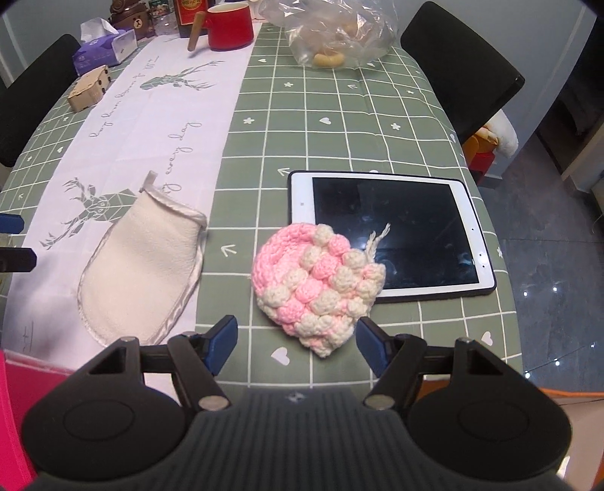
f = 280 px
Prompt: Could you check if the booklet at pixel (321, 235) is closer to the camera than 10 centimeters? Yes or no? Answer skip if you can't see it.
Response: skip

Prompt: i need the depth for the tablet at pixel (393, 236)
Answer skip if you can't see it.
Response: approximately 25.7 centimeters

